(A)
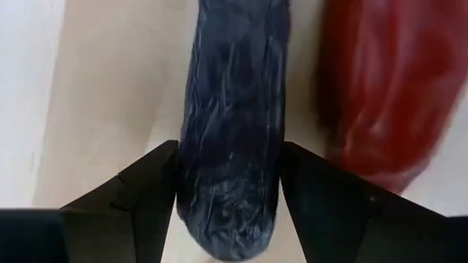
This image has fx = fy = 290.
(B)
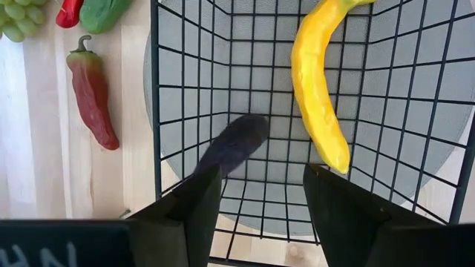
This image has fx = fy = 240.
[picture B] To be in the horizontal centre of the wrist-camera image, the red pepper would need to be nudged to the right.
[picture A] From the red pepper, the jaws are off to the left as seen in the photo.
